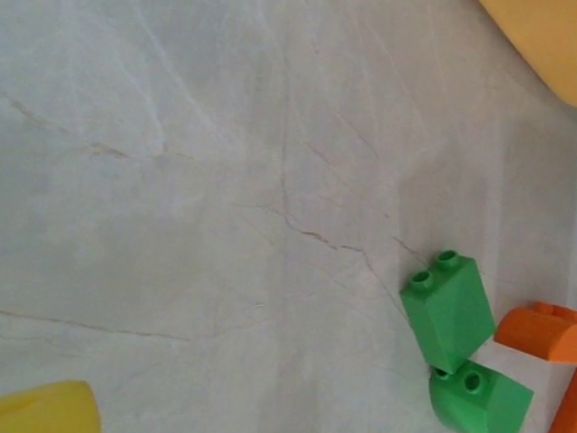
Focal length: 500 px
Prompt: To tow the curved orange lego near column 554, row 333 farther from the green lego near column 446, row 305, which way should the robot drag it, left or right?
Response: right

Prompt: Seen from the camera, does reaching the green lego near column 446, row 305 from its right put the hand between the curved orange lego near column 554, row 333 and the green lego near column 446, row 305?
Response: yes

